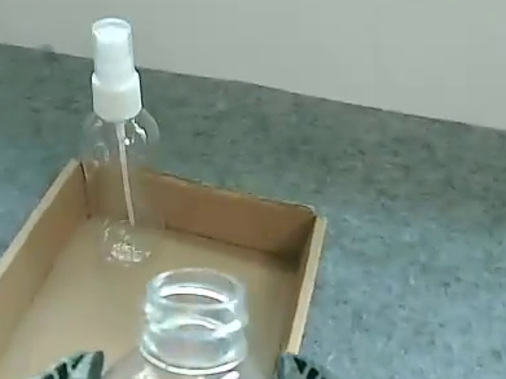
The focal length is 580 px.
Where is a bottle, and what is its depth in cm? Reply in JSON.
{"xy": [119, 131], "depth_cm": 27.9}
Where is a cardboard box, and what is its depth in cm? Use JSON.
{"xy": [53, 302], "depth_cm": 32.6}
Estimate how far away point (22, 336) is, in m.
0.311
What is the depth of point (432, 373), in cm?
30.4
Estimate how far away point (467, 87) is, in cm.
42.0
